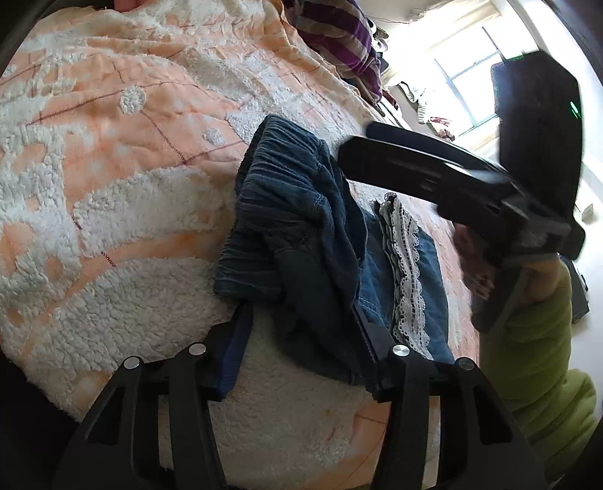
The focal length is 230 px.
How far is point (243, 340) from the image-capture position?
0.09 m

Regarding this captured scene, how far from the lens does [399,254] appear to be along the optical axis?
0.21 meters

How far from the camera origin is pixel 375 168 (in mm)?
80

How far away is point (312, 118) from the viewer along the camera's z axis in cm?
30.2

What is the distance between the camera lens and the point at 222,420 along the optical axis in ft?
0.26

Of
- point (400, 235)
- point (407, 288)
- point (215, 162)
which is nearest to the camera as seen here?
point (215, 162)

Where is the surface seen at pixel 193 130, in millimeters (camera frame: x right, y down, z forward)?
(-74, -82, 133)

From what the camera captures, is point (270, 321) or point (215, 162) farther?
point (215, 162)

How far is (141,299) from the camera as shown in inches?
3.04

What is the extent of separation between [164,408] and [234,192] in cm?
12.9

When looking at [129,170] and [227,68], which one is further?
[227,68]

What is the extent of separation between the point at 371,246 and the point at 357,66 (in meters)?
0.70

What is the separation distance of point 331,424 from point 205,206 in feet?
0.50

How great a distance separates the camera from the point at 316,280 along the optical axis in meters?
0.10

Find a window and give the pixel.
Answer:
[471, 94]

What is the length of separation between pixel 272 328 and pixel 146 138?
13.4 centimetres

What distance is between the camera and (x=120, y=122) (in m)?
0.09

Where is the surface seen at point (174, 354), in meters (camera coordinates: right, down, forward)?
(-0.052, 0.044, 0.079)
